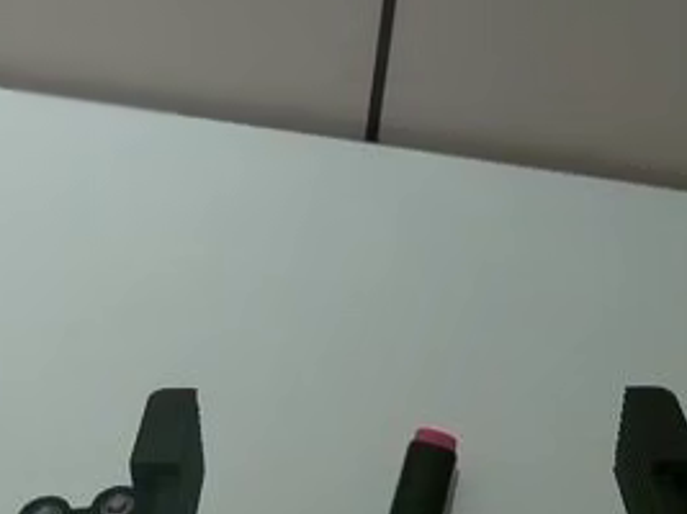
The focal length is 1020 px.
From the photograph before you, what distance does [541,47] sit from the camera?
1.080 feet

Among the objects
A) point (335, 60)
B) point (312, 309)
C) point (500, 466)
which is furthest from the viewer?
point (335, 60)

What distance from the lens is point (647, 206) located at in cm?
35.8

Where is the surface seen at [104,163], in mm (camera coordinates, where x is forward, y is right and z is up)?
(350, -83, 33)

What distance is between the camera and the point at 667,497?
0.153 meters

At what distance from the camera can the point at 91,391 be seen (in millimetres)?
289

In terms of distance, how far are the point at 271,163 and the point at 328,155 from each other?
2.1 cm

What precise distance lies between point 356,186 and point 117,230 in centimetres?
8.3

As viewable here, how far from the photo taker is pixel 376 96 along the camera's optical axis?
357 mm

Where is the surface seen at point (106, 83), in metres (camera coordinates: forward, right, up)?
(0.368, -0.087, 0.064)

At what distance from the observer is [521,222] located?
0.348 m

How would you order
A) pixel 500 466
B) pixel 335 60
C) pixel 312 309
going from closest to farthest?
pixel 500 466 → pixel 312 309 → pixel 335 60

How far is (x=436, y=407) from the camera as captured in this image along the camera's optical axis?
0.972 feet

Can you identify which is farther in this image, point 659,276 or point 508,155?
point 508,155

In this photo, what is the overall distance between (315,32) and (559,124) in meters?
0.092

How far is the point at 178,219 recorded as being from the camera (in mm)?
335

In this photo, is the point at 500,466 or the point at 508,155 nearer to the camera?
the point at 500,466

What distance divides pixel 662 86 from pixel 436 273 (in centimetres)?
9.9

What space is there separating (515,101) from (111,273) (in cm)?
14.8

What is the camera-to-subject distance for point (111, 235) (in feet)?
1.078

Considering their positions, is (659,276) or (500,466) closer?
(500,466)

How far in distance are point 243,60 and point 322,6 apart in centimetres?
3.8

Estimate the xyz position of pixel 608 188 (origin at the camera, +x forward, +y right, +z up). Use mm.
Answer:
(363, 95, 25)
